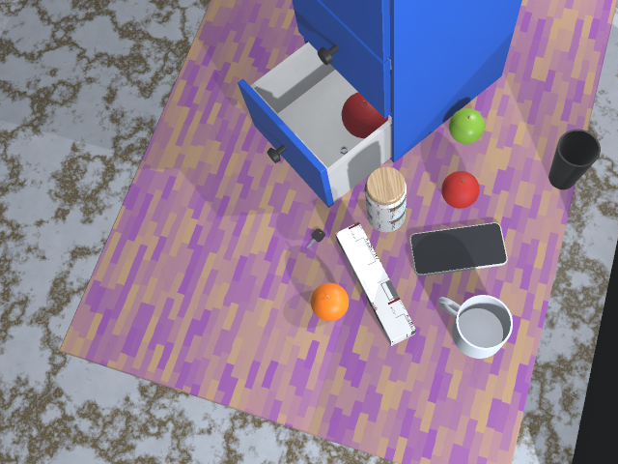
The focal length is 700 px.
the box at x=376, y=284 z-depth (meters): 1.122
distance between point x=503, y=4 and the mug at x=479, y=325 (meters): 0.493
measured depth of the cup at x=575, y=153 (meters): 1.145
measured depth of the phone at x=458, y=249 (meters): 1.160
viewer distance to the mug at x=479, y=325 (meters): 1.119
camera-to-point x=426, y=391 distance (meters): 1.099
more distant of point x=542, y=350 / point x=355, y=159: point x=542, y=350
